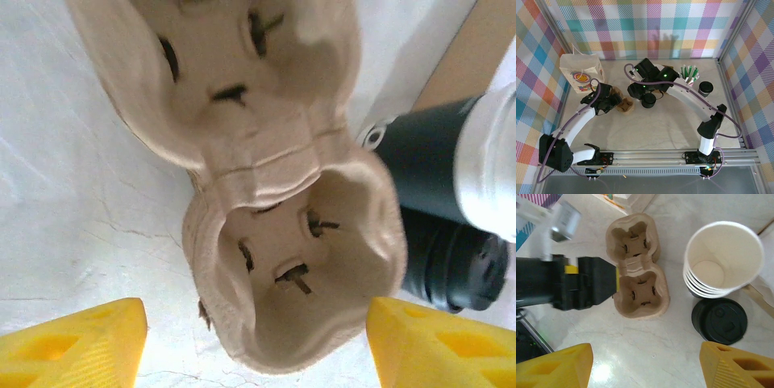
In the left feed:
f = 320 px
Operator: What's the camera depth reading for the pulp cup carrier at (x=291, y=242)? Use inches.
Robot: Around 7.7 inches.
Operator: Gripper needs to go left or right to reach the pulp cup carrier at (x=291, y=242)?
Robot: Right, I think.
